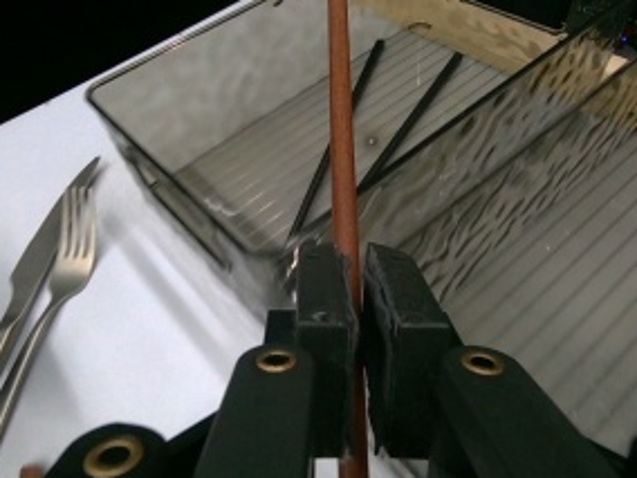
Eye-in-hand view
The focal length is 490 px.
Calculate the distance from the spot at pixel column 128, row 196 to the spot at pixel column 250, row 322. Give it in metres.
0.126 metres
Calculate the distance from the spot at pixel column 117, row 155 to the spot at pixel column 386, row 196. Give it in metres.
0.213 metres
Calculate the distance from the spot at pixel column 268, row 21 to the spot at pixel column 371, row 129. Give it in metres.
0.092 metres
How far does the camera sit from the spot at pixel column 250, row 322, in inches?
9.5 inches
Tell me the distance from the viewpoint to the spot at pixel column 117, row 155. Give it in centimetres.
32.9 centimetres
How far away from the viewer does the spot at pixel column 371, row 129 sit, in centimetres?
31.8 centimetres
